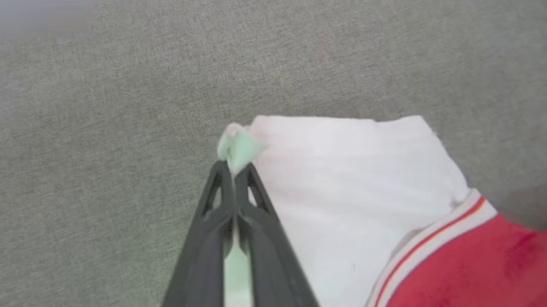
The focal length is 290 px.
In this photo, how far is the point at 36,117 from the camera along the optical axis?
0.590ft

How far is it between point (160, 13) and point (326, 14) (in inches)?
4.81

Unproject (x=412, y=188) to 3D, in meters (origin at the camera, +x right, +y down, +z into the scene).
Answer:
(0.085, 0.021, 0.193)

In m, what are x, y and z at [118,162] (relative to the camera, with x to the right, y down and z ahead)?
(-0.102, 0.006, 0.183)

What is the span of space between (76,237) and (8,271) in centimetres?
5.0

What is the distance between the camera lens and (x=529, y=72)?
23.2 cm

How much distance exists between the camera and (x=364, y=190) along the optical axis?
18.8 cm

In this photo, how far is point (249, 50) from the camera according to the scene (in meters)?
0.202

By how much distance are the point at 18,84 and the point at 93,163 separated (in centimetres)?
8.4

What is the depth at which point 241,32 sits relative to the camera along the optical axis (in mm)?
202

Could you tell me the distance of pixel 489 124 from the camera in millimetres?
221

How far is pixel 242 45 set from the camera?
0.202 metres

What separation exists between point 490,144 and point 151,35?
25.3cm

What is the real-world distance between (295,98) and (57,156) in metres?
0.167

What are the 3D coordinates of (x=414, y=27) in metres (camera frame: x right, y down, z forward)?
(0.104, -0.094, 0.217)

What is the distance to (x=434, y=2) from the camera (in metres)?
0.216

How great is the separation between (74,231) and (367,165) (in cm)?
18.9

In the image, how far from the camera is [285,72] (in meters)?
0.204
